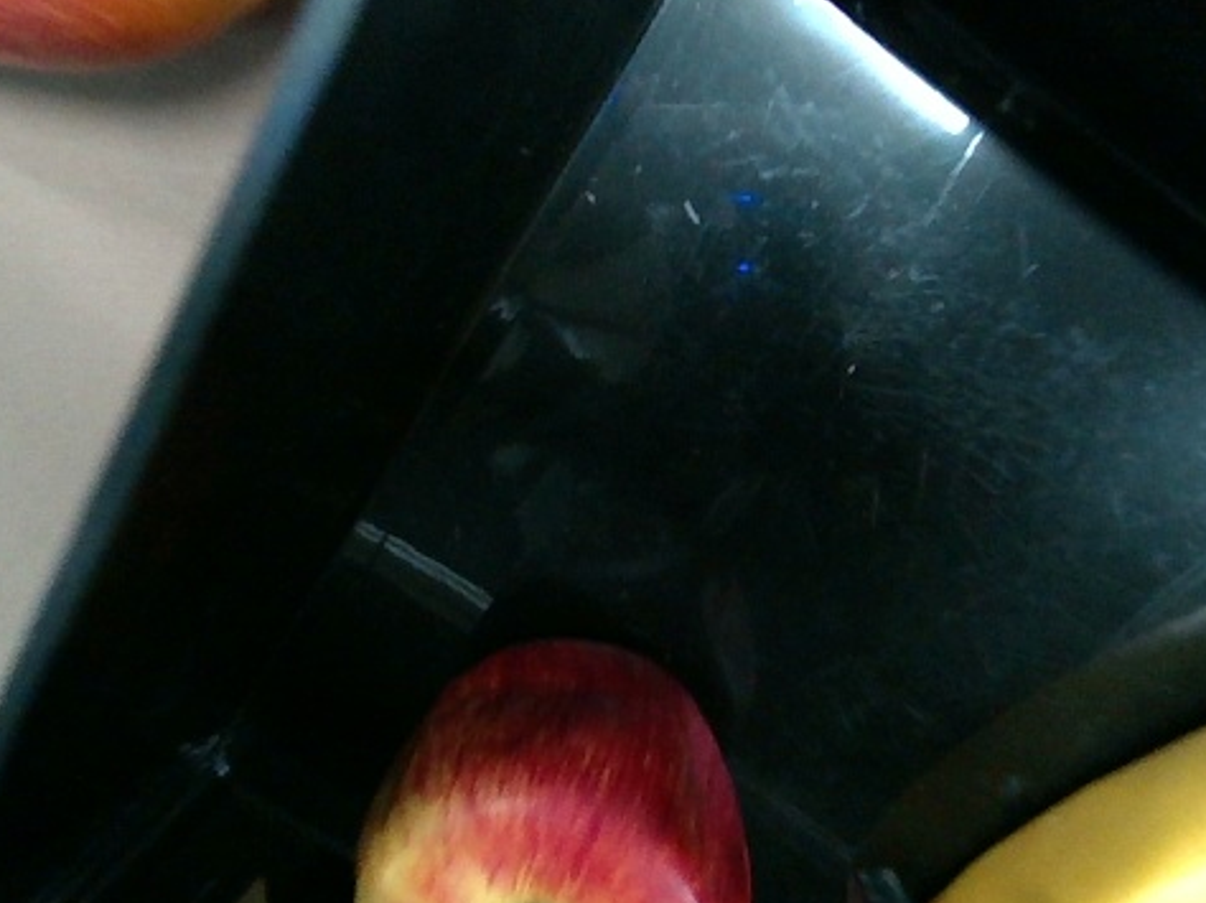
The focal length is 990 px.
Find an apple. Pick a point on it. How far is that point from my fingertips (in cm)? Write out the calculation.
Where the fingertips would meet: pixel (564, 895), depth ≈ 16.4 cm
Apple: pixel (553, 899), depth ≈ 15.6 cm
Forward = object depth − fingertip depth = 15.6 − 16.4 = -0.8 cm
Right of the fingertips ≈ -0.1 cm
Down from the fingertips ≈ -0.2 cm
Total distance = √(forward² + right² + down²) = √((-0.8)² + (-0.1)² + (-0.2)²) = 0.8 cm
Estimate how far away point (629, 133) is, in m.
0.172
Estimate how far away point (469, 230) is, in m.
0.154
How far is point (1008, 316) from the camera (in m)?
0.177
